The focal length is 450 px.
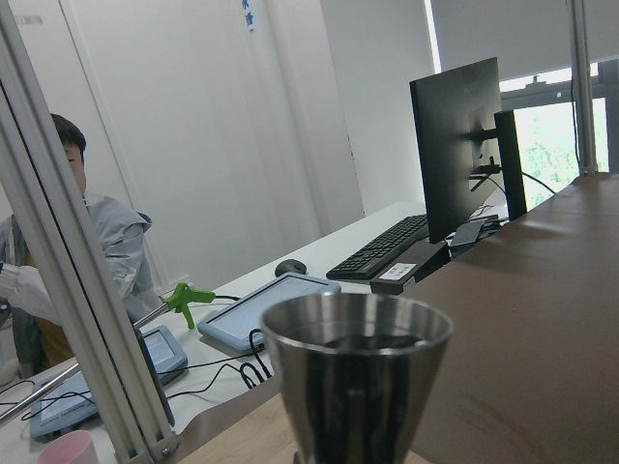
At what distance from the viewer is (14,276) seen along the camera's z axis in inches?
38.16

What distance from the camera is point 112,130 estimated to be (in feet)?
7.533

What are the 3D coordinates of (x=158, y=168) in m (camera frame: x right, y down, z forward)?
(-0.828, -0.360, 2.455)

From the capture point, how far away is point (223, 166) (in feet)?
8.825

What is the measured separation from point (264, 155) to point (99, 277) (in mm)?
2401

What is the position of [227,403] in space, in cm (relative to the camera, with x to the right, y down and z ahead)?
(-11.0, 22.7, 60.4)

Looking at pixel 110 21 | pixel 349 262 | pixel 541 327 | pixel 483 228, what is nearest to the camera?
pixel 541 327

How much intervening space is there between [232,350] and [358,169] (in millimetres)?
1614

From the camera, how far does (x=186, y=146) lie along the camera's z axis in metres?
2.540

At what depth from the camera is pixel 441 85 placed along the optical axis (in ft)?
2.916

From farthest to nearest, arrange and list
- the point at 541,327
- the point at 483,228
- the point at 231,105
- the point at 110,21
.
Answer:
the point at 231,105, the point at 110,21, the point at 483,228, the point at 541,327

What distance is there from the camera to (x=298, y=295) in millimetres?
1092

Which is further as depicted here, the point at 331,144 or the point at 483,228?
the point at 331,144

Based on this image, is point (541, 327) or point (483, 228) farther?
point (483, 228)

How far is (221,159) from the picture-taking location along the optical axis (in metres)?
2.673

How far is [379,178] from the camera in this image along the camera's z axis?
2509mm

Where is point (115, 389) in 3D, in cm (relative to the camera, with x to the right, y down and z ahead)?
(-21.5, 17.1, 49.7)

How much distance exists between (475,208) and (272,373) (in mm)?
589

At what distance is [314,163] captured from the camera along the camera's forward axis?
8.403 feet

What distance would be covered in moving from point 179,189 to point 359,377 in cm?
252.5

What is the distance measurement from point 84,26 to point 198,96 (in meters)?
0.640

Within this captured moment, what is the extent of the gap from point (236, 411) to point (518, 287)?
0.478 metres

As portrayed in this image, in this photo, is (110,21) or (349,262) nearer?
(349,262)
